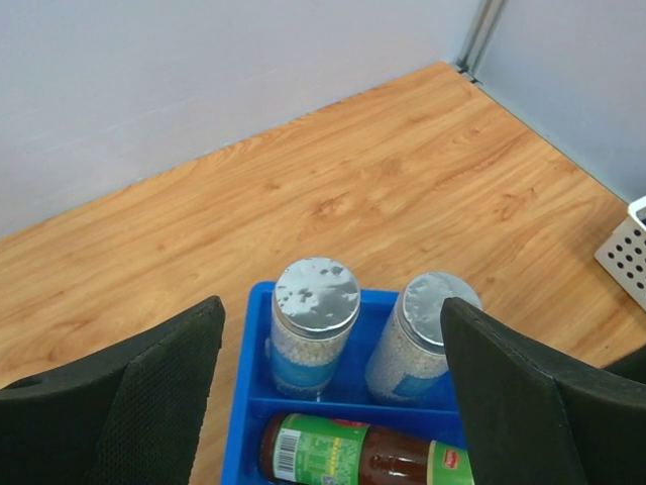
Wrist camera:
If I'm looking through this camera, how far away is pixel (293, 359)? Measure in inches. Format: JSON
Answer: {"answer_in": 12.3}
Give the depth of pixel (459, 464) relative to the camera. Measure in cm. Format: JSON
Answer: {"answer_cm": 28.4}
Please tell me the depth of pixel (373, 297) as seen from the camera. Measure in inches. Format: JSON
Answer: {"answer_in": 14.6}
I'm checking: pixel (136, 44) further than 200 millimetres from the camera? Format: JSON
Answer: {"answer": true}
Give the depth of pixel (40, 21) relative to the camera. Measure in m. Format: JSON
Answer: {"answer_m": 0.343}
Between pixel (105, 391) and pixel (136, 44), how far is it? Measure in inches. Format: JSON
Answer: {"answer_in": 16.2}
